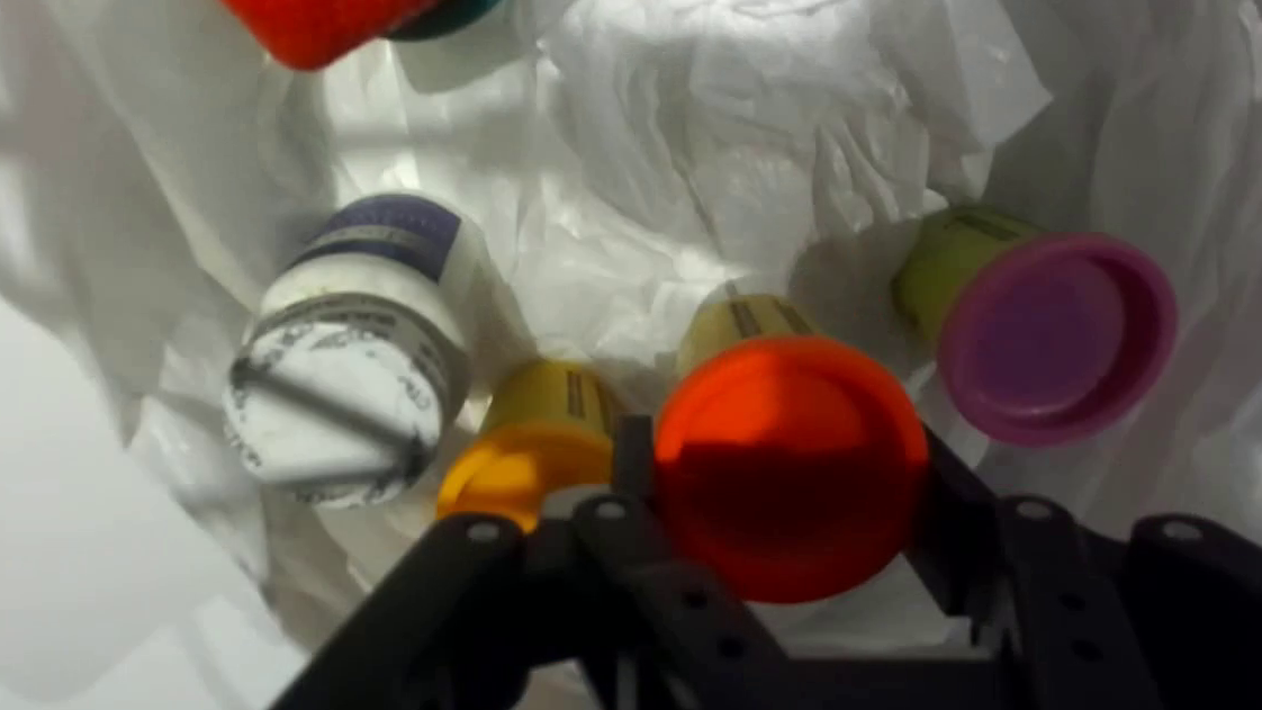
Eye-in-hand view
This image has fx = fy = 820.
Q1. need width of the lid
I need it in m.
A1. 0.048 metres

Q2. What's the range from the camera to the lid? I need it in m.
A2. 0.146 metres

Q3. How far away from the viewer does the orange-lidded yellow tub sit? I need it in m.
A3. 0.191 metres

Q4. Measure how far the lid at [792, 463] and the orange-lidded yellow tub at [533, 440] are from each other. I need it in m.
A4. 0.068 metres

